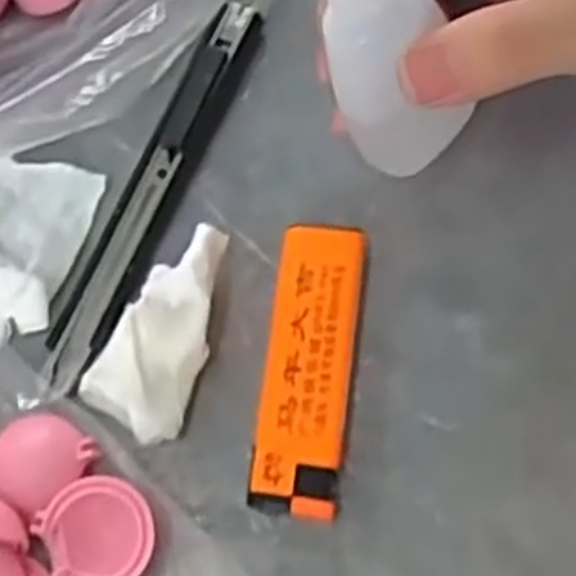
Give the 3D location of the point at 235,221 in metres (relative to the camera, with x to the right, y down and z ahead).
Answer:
(-0.016, -0.020, 0.303)

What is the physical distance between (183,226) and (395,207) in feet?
0.21

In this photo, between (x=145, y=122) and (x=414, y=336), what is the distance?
0.11 meters

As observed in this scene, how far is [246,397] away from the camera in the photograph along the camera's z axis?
0.29 meters

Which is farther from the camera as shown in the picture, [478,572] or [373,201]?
[373,201]

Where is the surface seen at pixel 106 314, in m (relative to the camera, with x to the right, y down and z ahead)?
(-0.053, 0.008, 0.290)

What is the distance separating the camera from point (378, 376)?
0.937ft

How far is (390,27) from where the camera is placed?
0.24m

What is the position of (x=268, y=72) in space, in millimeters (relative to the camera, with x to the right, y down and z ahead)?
(-6, -68, 316)

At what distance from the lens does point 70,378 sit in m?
0.29

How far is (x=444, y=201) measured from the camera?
301 mm

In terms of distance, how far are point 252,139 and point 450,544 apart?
5.20 inches

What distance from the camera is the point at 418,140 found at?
26.7 centimetres

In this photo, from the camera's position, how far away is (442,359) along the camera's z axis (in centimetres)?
28.7

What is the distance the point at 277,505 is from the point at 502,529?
5.9 cm

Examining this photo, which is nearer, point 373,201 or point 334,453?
point 334,453

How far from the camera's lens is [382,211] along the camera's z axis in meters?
0.30

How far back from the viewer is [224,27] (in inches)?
12.43

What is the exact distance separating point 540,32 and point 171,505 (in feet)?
0.51
